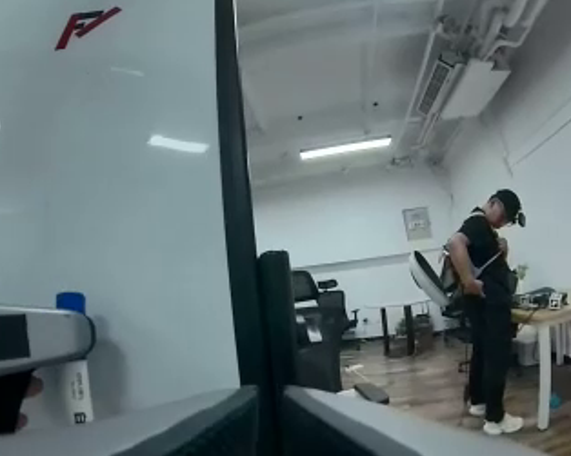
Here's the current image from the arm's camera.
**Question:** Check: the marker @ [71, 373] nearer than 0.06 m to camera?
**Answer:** Nope.

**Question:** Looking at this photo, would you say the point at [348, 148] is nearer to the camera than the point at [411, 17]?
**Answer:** Nope.

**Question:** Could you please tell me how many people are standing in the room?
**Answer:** One person

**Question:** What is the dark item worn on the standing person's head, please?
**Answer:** Cap

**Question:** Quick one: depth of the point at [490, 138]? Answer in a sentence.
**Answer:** The z-distance from the camera to the point at [490, 138] is 3.3 m.

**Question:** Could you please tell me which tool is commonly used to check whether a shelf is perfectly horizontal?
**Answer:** A spirit level is commonly used to check that a shelf is horizontal.

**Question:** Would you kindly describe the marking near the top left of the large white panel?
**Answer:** A red and black logo

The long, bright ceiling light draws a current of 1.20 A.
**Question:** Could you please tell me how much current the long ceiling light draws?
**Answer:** The long ceiling light draws 1.20 A.

